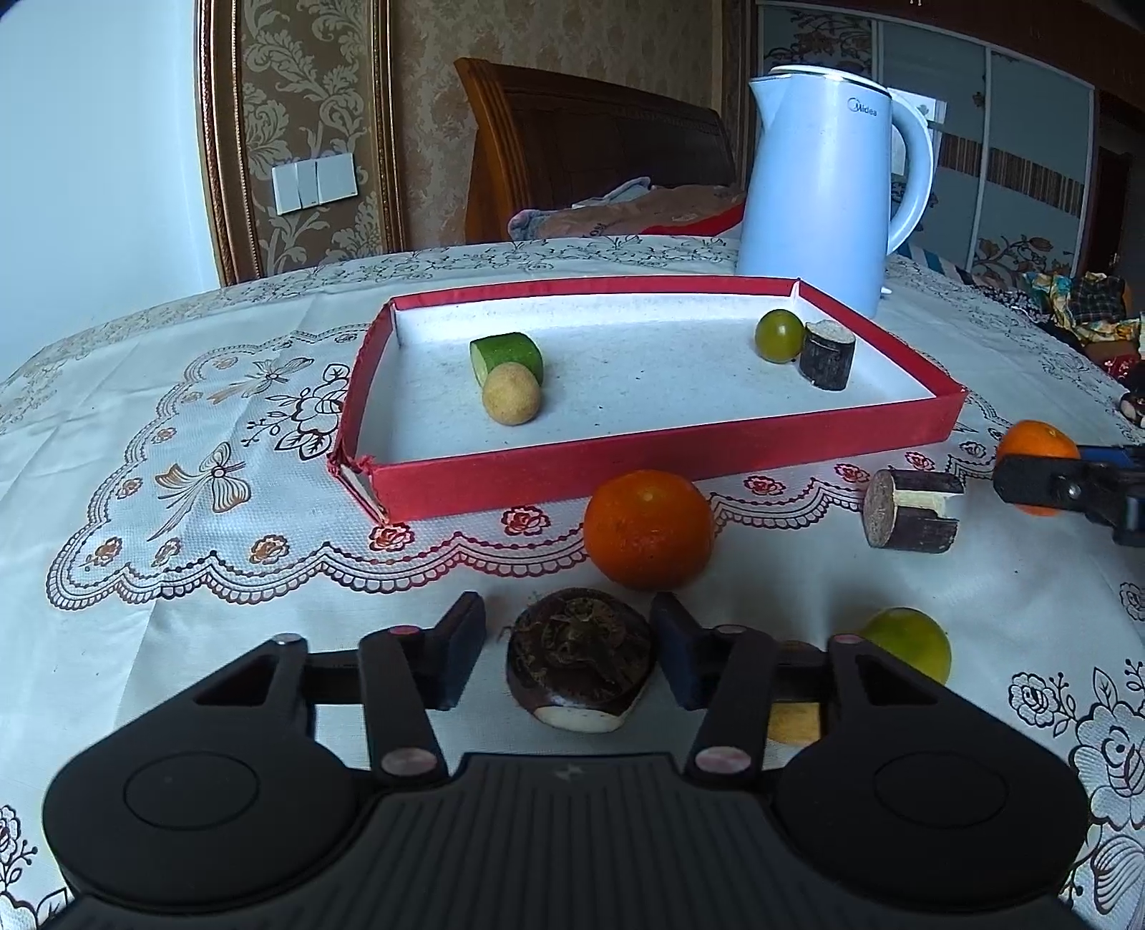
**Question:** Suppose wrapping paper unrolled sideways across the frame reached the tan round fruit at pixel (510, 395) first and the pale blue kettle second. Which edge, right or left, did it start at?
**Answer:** left

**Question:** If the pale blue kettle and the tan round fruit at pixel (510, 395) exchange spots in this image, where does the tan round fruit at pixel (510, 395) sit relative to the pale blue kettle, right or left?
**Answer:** right

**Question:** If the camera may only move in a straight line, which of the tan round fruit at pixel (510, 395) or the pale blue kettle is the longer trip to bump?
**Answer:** the pale blue kettle

